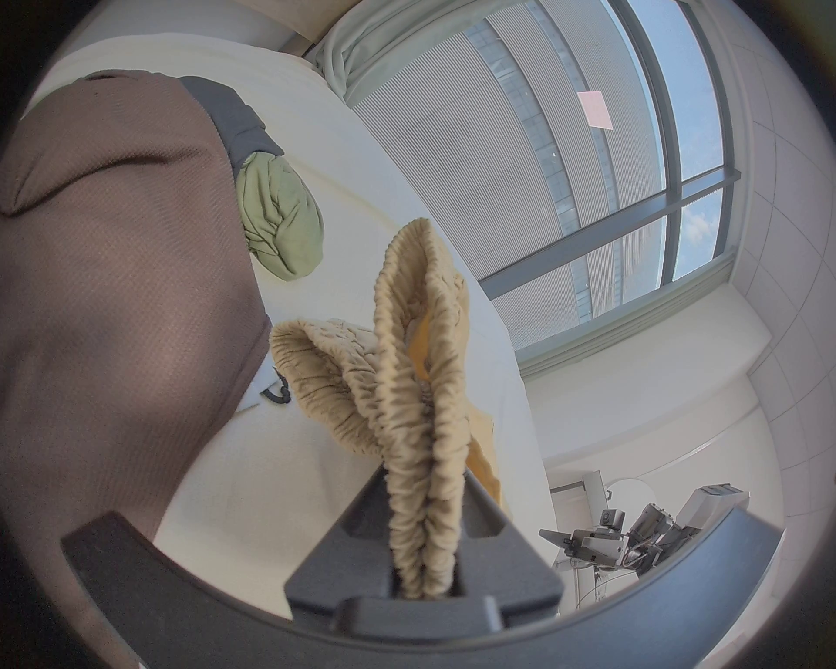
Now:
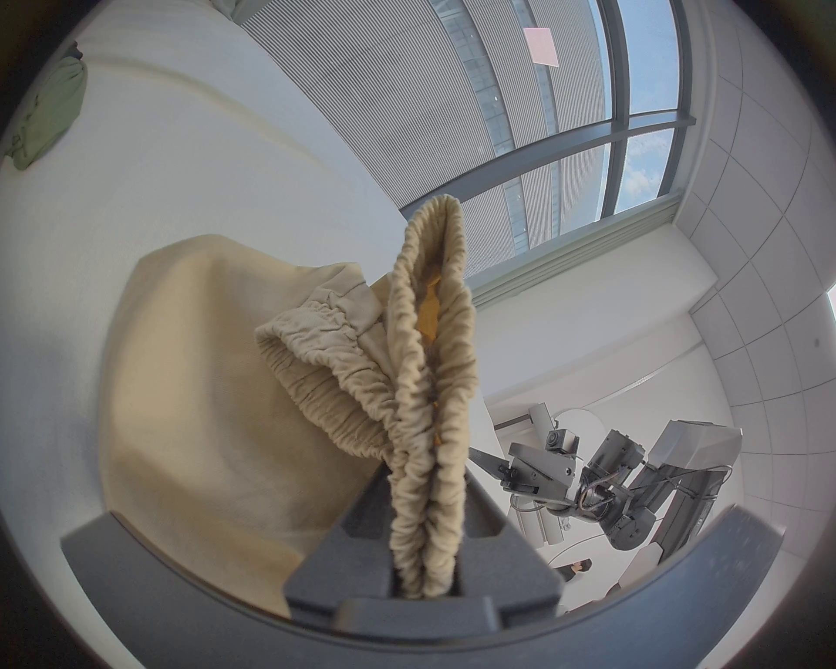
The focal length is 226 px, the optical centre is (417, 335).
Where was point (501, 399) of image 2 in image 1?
[555, 464]
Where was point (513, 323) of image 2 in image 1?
[575, 389]
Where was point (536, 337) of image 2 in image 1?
[596, 403]
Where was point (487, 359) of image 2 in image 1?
[547, 422]
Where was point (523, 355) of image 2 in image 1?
[582, 420]
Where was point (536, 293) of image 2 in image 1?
[598, 360]
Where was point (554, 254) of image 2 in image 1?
[616, 323]
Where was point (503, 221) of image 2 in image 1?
[570, 293]
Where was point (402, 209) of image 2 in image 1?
[481, 282]
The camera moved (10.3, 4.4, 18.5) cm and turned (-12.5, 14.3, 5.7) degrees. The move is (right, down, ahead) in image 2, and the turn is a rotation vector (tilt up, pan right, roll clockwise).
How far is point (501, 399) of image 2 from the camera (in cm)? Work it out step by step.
In image 1: (555, 464)
Lens distortion: too large to triangulate
Depth by eye ≈ 210.6 cm
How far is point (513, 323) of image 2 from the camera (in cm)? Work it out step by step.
In image 1: (575, 389)
Lens distortion: too large to triangulate
Depth by eye ≈ 191.7 cm
